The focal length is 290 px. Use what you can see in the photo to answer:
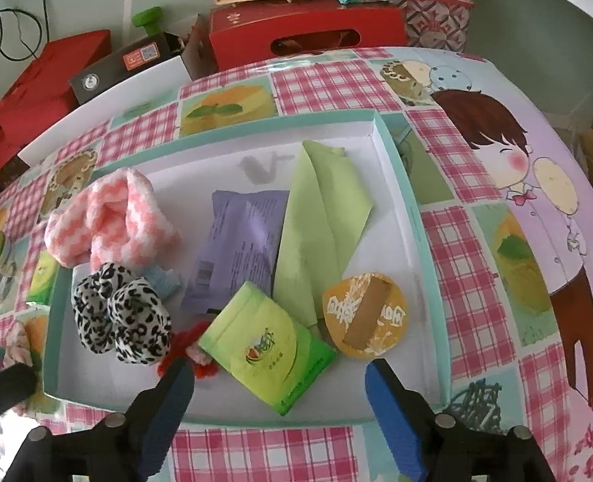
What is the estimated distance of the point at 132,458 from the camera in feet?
0.167

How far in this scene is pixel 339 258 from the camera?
0.196 m

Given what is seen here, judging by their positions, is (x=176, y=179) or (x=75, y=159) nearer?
(x=176, y=179)

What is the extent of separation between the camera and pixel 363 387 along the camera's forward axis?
0.154 metres

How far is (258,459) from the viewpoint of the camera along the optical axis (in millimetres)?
141

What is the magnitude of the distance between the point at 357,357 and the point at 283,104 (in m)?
0.266

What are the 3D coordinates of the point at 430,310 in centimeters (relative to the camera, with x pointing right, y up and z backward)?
(8.1, -3.9, -15.8)

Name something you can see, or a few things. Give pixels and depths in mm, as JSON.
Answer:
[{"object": "green tissue pack", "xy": [269, 353], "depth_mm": 143}]

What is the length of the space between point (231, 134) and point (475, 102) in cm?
27.3

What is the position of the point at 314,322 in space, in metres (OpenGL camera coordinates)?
(0.011, -0.047, -0.166)

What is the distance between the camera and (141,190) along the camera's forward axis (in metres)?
0.190

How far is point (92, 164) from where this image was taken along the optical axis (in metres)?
0.316

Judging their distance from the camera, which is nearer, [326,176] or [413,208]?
[413,208]

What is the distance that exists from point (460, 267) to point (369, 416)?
11.9 cm

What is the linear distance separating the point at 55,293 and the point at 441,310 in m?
0.297

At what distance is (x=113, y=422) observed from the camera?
0.058 m

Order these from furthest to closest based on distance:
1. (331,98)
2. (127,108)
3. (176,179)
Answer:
1. (127,108)
2. (331,98)
3. (176,179)

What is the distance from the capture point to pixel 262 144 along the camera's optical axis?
0.852ft
